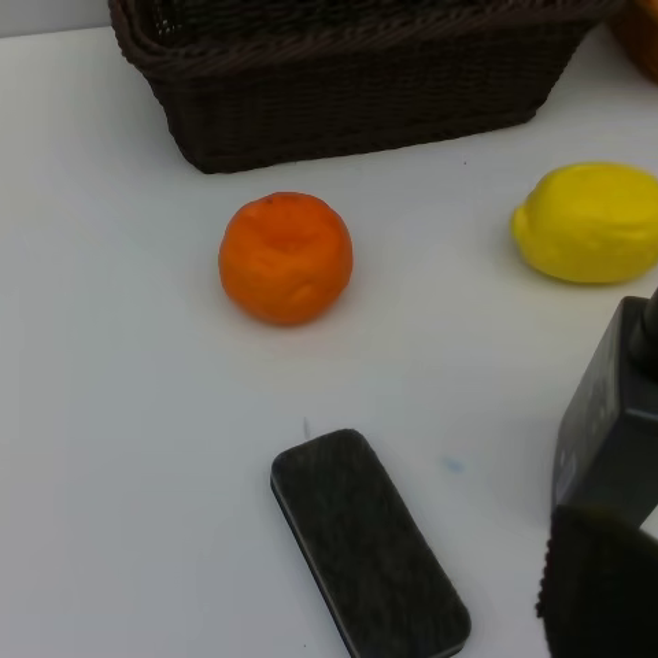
The camera sees the orange at column 285, row 259 at a depth of forty-five centimetres.
Measured across, the orange at column 285, row 259 comes to eight centimetres.
The distance separating the orange at column 285, row 259 and the eraser at column 366, row 542 is roughly fifteen centimetres.
